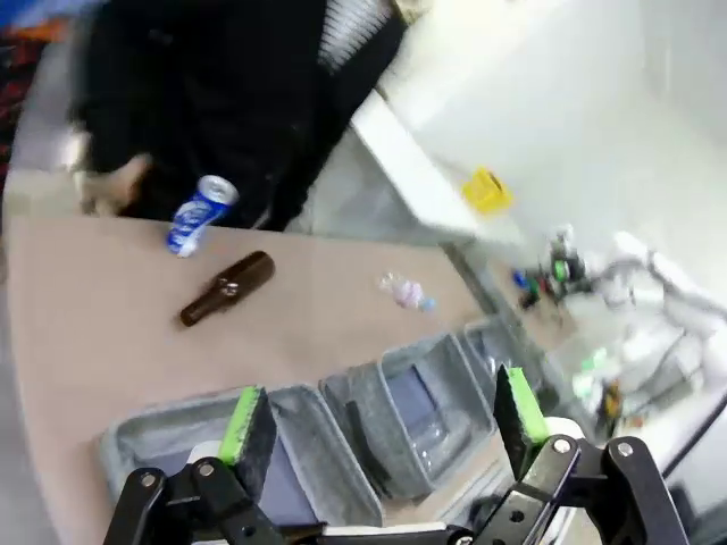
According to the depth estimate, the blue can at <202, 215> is fifty-four centimetres from the camera.
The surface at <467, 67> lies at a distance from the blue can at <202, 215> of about two hundred eight centimetres.
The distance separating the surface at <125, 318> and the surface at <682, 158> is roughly three hundred eighty-three centimetres.
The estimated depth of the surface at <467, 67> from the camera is two hundred ten centimetres.
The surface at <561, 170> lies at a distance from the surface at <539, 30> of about one hundred sixty-six centimetres.
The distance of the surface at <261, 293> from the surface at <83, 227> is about thirty-one centimetres.
